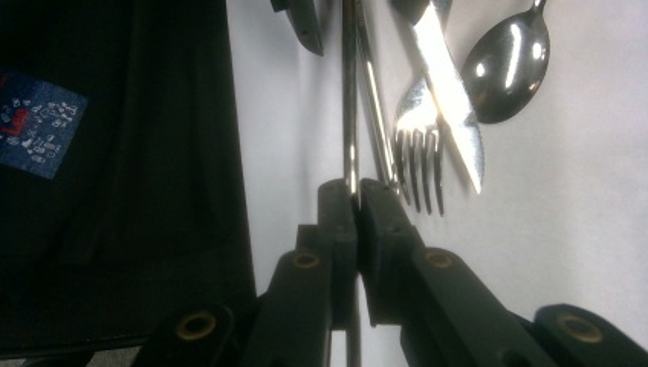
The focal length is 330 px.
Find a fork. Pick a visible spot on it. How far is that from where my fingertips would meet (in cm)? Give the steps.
Where the fingertips would meet: pixel (349, 203), depth ≈ 11.2 cm
Fork: pixel (419, 133), depth ≈ 15.9 cm
Ahead = object depth - fingertip depth = 15.9 - 11.2 = 4.7 cm
Right of the fingertips ≈ 3.7 cm
Down from the fingertips ≈ -3.0 cm
Total distance = √(ahead² + right² + down²) = √(4.7² + 3.7² + (-3.0)²) = 6.7 cm
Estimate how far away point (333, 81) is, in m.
0.16
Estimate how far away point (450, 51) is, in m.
0.16
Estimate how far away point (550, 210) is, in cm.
16.6
